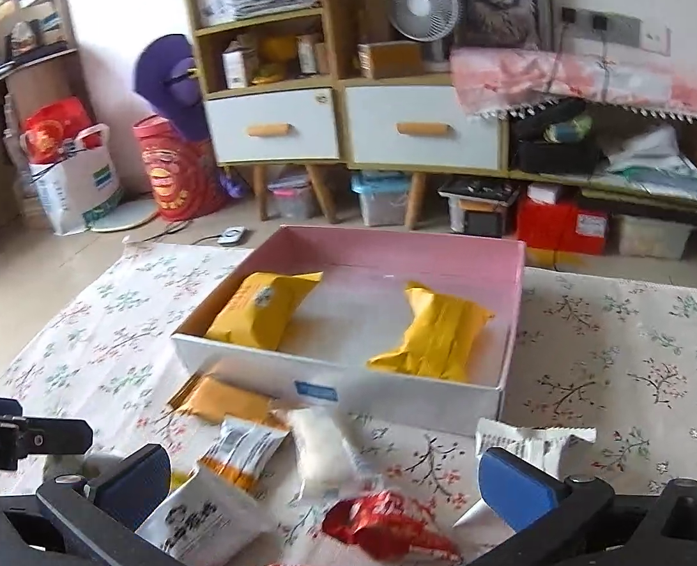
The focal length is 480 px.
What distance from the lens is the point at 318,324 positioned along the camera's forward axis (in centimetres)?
41.6

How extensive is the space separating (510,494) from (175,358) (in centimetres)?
35.9

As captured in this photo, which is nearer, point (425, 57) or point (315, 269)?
point (315, 269)

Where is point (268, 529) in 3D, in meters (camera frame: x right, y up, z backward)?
(-0.047, -0.145, -0.251)

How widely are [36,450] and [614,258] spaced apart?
121.4 cm

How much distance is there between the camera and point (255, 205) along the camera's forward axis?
1.501 metres

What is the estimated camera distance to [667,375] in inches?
12.51

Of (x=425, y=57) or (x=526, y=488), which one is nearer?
(x=526, y=488)

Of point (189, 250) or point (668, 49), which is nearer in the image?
point (189, 250)

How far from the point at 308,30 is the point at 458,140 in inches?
21.56

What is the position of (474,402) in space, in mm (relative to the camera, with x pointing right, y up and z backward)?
(78, -72, -276)

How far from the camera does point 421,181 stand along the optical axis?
118.6 centimetres

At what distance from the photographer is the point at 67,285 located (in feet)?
4.215

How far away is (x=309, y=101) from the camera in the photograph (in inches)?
43.99

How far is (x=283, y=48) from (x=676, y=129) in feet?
3.472

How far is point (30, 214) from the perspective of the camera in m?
1.714

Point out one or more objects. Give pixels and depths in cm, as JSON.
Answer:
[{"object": "red foil packet", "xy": [386, 527], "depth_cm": 21.3}, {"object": "orange-and-white striped packet", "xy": [242, 451], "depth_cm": 28.9}, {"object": "pale white packet", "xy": [328, 451], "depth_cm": 25.6}, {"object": "white wrapper", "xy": [539, 441], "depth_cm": 24.5}, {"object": "floral cloth", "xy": [648, 358], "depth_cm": 33.8}, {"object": "golden-brown packet", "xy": [226, 400], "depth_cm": 33.9}]

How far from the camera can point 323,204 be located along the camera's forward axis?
51.80 inches
